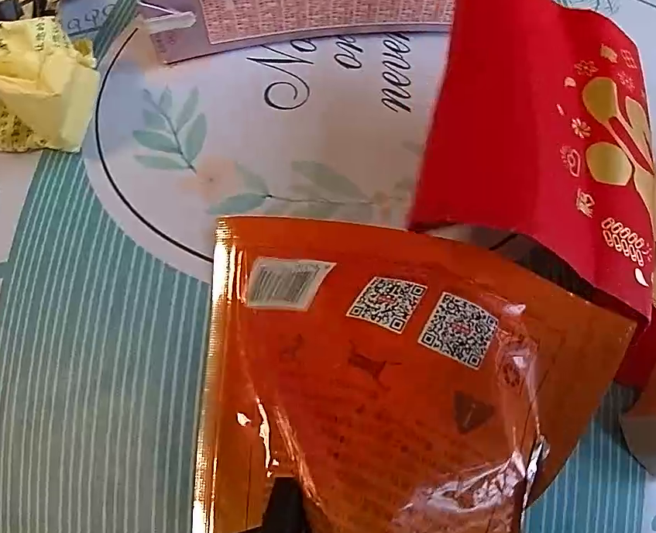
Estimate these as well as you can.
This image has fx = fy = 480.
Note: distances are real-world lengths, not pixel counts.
Straight-line distance, the spot at column 303, row 28 to the spot at column 607, row 32? A rough figure will do.
Around 10 cm
Estimate, in the real 3D scene, the distance from the spot at column 62, row 123 to the spot at column 625, row 115. A rough figure will do.
Around 15 cm
Guess how far the spot at column 42, row 404 is from the lens. A rough figure will do.
Around 11 cm
Which sits further from the lens, the spot at column 62, row 123 or the spot at column 303, row 28?
The spot at column 303, row 28
how far away is the spot at column 625, row 115 from the camera in this shot
A rough figure will do.
Around 9 cm
What is the distance between the camera and the spot at column 53, row 359? A rough figure will do.
Around 12 cm
Give me the depth of the spot at column 231, row 42. A rough figure will do.
Around 15 cm
